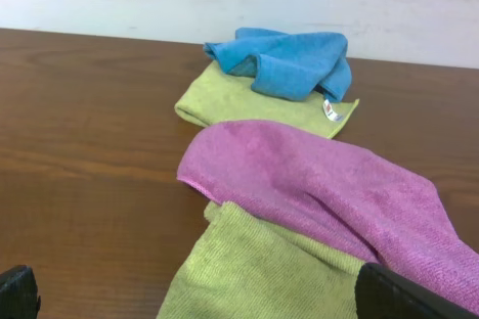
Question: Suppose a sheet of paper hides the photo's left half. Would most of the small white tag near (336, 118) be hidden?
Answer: no

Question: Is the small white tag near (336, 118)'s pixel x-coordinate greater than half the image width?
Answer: yes

